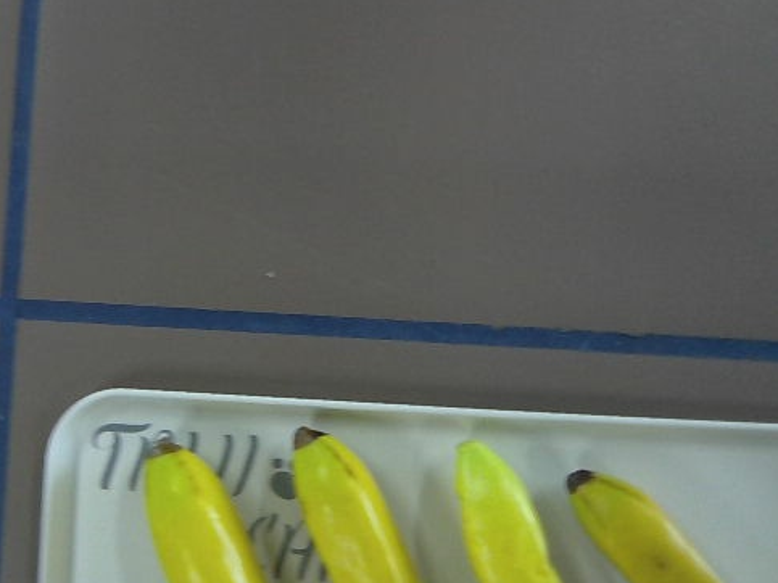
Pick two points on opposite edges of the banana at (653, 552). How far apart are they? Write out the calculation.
True size ≈ 2.9 cm
Endpoints: (627, 576), (678, 530)
Size in the image = √((678 - 627)² + (576 - 530)²) = 69 px
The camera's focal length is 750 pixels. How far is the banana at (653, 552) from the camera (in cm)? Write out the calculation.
Depth = focal length × true size / size in the image = 750 × 2.9 / 69 = 31.5 cm
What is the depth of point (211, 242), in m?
0.37
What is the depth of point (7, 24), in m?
0.38
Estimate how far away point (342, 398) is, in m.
0.36
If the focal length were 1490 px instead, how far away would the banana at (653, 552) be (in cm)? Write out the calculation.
Depth = focal length × true size / size in the image = 1490 × 2.9 / 69 = 62.6 cm
